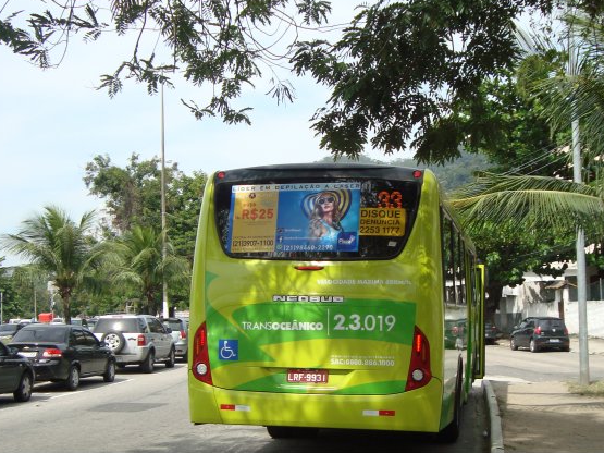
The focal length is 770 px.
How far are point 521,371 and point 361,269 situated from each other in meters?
17.4

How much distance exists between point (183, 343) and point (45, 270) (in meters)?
5.85

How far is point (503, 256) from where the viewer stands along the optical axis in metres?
40.0

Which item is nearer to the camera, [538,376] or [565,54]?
[565,54]

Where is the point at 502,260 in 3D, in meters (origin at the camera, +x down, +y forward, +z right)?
(1.79, 39.95, 10.45)

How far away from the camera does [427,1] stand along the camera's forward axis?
8171mm

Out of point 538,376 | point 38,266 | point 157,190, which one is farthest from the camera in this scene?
point 157,190

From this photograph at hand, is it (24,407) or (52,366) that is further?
(52,366)

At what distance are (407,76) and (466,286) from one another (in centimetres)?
449

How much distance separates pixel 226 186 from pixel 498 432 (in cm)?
475

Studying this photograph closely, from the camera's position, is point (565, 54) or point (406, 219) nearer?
point (406, 219)

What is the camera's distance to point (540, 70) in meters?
11.1

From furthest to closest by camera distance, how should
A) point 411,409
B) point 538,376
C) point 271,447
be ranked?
1. point 538,376
2. point 271,447
3. point 411,409

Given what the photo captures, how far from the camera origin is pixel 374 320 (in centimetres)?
737

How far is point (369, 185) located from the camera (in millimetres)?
7824

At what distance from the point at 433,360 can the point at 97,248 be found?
23.3 m

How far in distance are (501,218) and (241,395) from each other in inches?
279

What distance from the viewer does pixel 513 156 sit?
37060mm

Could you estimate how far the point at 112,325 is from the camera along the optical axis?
23898 mm

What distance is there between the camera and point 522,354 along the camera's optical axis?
3329 cm

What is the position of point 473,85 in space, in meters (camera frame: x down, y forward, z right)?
(-1.61, 8.73, 1.96)

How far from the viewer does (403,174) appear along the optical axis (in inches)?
308

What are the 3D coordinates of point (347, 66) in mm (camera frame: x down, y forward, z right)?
(-1726, 8296, 495)
